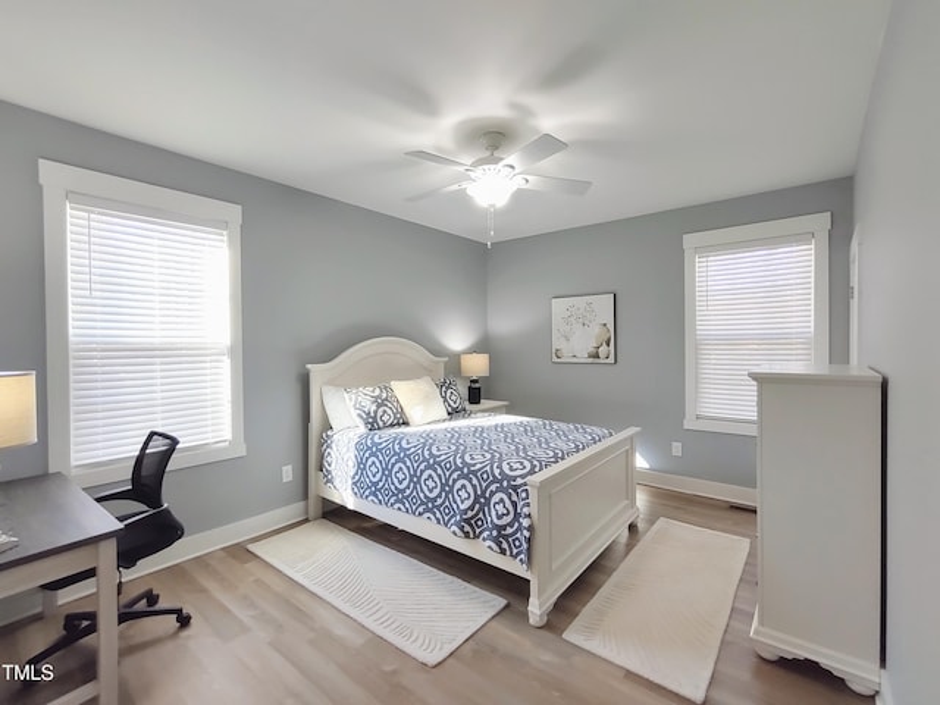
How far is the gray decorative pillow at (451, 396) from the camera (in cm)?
412.5
